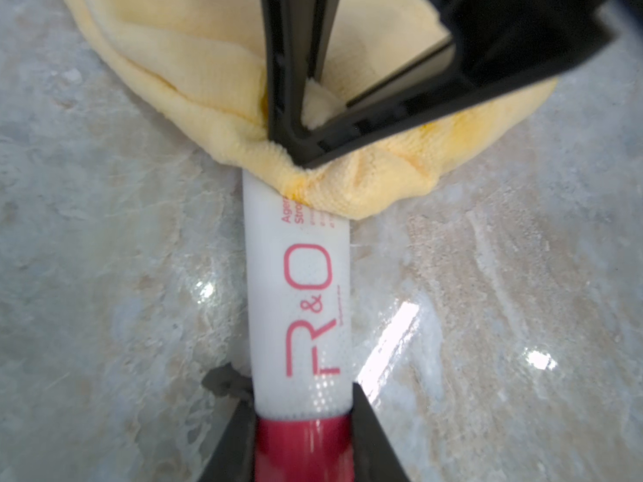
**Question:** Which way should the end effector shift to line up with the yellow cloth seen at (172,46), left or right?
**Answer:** left

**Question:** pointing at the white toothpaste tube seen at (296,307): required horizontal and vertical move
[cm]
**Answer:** 0.3 centimeters left, 3.3 centimeters up

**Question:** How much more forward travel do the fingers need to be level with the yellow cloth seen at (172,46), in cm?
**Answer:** approximately 5.3 centimeters

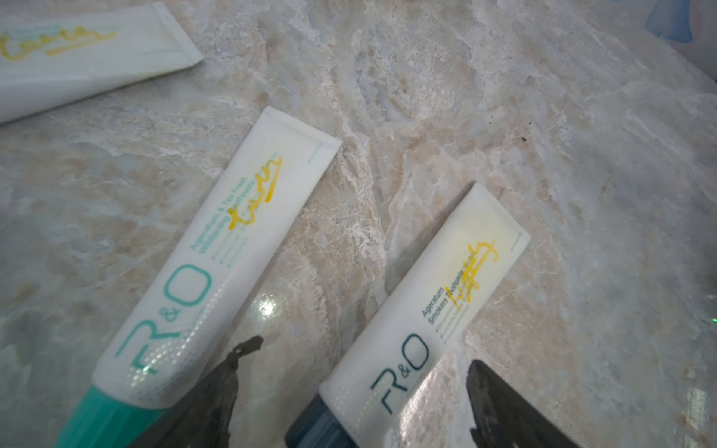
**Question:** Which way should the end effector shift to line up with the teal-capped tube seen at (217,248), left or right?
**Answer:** left

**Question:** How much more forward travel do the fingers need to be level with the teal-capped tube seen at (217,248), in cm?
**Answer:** approximately 2.6 centimeters

